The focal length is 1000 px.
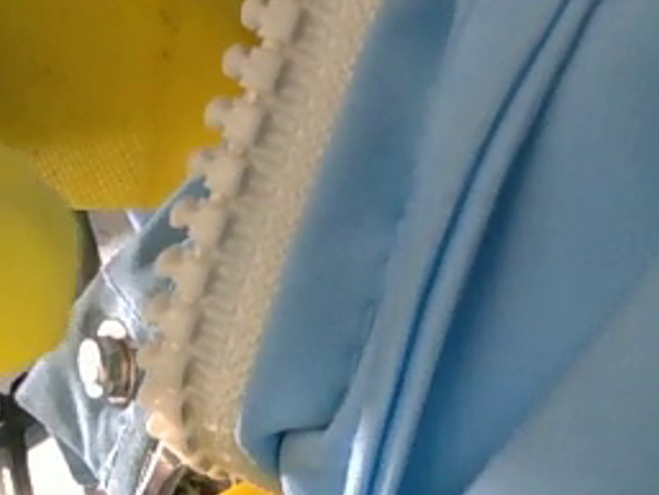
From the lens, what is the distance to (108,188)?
0.13 metres

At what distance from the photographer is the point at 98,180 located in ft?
0.43

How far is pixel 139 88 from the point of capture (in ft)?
0.41

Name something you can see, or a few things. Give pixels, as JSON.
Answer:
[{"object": "zipper teeth", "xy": [273, 44]}]

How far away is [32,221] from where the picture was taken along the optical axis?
0.257 ft

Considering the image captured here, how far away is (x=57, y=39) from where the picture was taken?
0.420 feet
